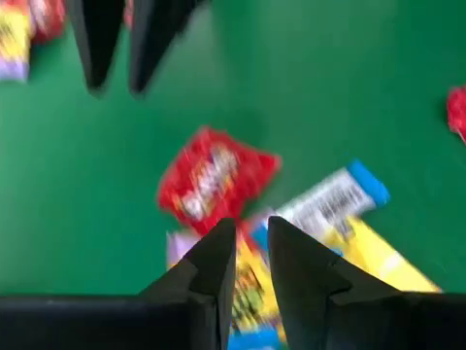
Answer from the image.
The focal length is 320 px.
1. If the red packet near (216, 179) stays put and the white-and-blue bar near (326, 202) is nudged so they touch, which way is the white-and-blue bar near (326, 202) nudged, left or right, as the camera sees it?
[A] right [B] left
[B] left
2. If a laser pointer held at the red packet near (216, 179) put its dot on the white-and-blue bar near (326, 202), in which direction across the image was it shining, right or left?
[A] left [B] right
[B] right
